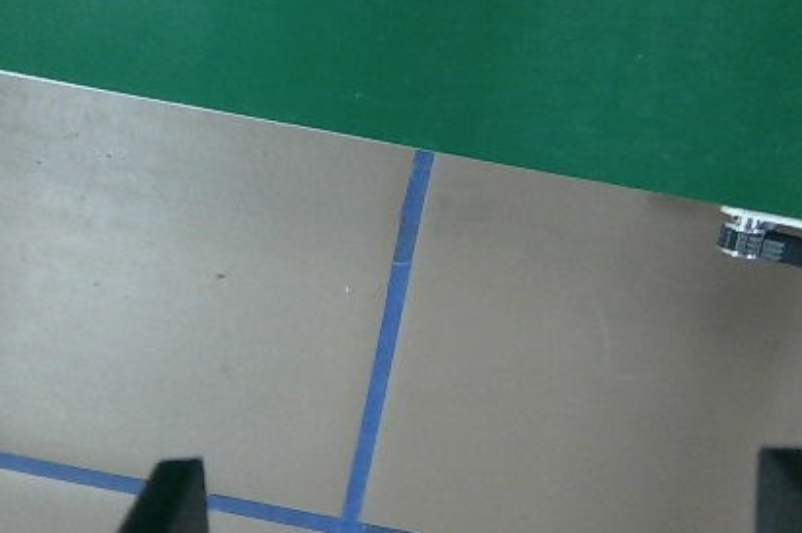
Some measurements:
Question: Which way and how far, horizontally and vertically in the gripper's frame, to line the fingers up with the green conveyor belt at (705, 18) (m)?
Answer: Right: 0.111 m, up: 0.086 m

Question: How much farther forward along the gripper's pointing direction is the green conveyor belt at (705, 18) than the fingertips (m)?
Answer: About 0.229 m

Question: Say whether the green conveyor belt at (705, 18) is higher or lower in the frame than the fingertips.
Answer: Higher

